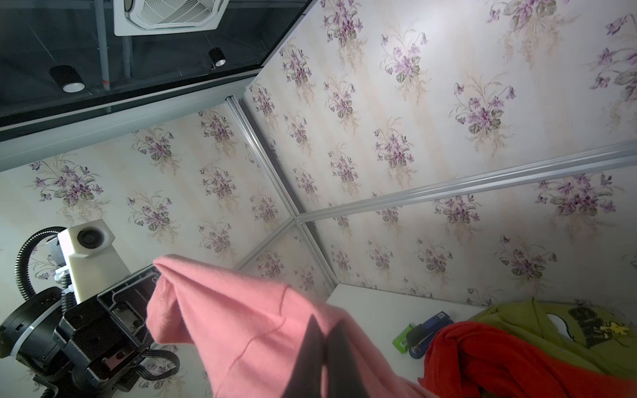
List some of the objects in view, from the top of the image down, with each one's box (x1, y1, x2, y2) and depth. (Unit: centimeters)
black ceiling spotlight: [49, 65, 85, 93], 186.8 cm
dark blue object: [406, 311, 453, 359], 63.5 cm
red cloth: [419, 321, 637, 398], 49.9 cm
bright green object: [392, 324, 415, 354], 68.9 cm

